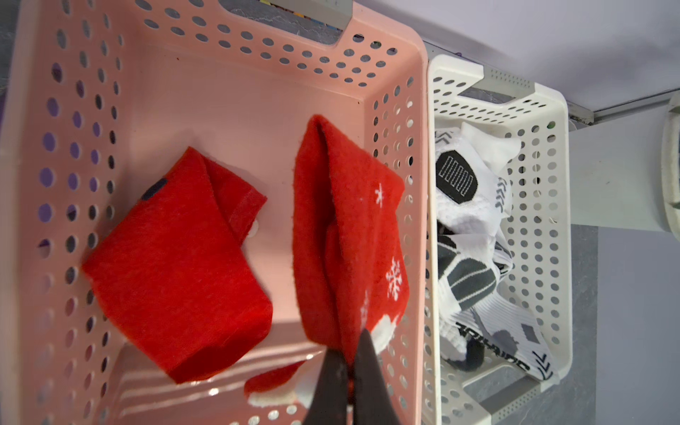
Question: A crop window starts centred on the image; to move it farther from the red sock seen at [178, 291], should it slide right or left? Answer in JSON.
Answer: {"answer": "right"}

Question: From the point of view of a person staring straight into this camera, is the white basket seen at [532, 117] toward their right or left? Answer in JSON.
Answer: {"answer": "left"}

